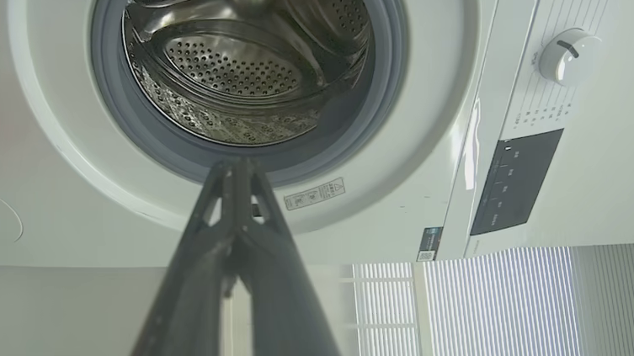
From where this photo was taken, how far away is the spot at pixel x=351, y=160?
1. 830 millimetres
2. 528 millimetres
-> 2
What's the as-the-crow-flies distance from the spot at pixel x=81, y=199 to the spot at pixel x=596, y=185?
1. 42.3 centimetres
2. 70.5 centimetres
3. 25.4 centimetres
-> 2
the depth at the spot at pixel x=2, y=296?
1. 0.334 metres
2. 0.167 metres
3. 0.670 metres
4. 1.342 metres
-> 3
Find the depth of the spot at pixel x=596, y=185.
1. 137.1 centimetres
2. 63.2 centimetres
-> 2
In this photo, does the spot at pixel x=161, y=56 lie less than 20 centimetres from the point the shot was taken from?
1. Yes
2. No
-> 2
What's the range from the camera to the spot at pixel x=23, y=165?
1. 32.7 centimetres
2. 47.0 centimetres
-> 2
